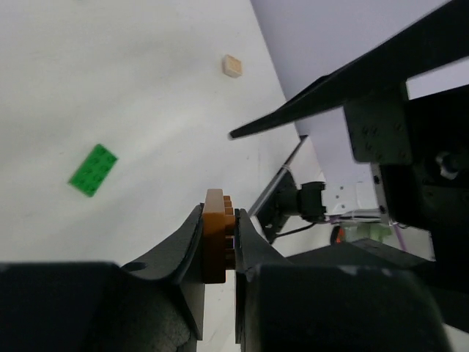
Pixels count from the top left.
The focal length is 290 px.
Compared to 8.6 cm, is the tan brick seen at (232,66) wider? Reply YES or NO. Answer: NO
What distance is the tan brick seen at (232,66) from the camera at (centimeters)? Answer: 59.0 cm
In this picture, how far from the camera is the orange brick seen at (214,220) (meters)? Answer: 0.119 m
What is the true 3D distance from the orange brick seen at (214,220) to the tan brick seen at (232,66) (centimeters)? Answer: 53.2 cm
